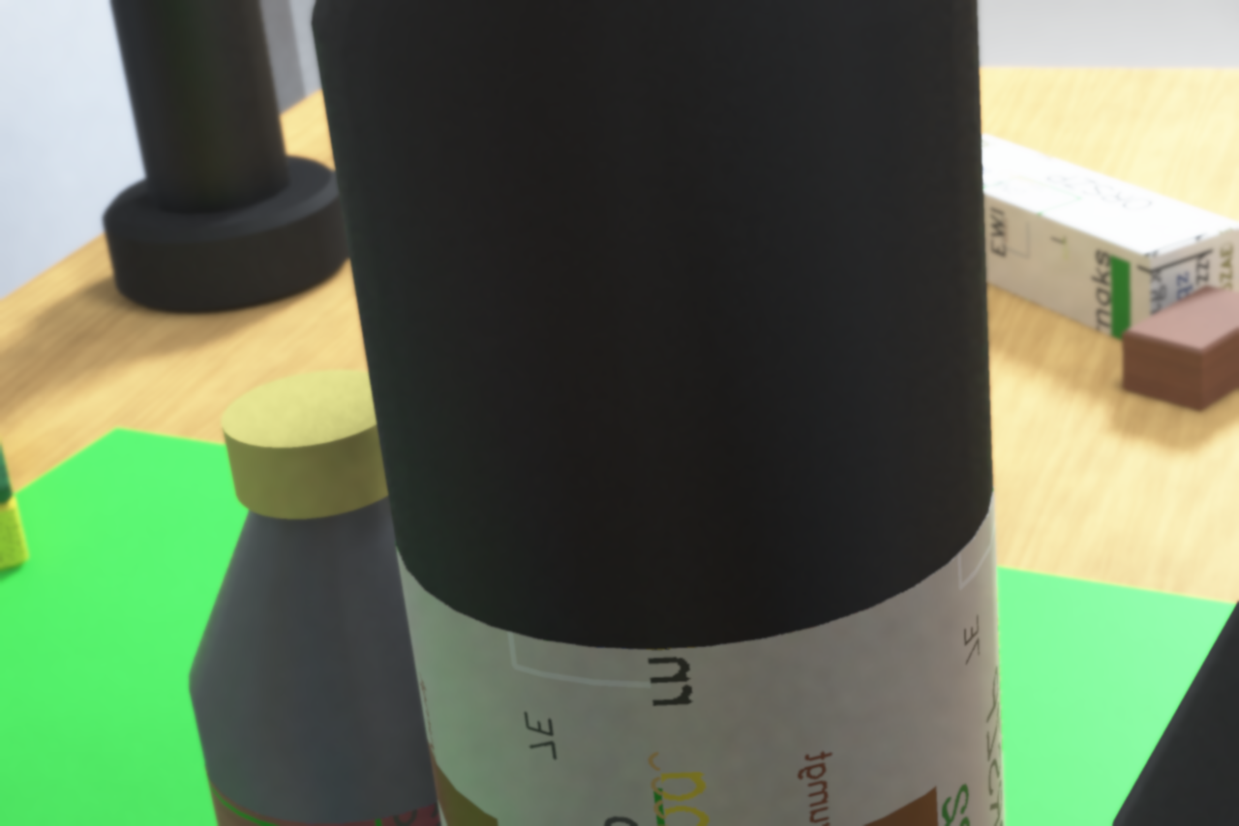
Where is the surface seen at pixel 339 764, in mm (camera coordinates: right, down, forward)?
(-46, 58, 358)

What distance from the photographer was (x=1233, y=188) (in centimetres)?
85.1

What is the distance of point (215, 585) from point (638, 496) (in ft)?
1.269

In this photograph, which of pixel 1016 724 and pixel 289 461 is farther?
pixel 1016 724

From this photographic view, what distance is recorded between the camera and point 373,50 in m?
0.265

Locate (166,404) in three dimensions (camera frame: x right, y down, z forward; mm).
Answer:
(-159, -3, 764)

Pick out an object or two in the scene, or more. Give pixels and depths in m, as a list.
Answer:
- block [1186, 350]: 0.671 m

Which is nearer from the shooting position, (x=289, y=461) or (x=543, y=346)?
(x=543, y=346)

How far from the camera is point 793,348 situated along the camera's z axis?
26.8 centimetres

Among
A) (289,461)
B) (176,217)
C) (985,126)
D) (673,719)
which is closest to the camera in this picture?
(673,719)

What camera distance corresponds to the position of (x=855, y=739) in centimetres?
29.4

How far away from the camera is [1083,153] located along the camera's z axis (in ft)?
2.969

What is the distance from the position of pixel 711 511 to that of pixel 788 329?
0.084 ft

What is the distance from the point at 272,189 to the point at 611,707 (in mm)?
588

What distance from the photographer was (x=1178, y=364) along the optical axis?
0.675 metres

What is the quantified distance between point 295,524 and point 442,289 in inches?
3.83

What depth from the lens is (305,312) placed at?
2.725ft

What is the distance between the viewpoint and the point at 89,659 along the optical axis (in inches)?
23.93
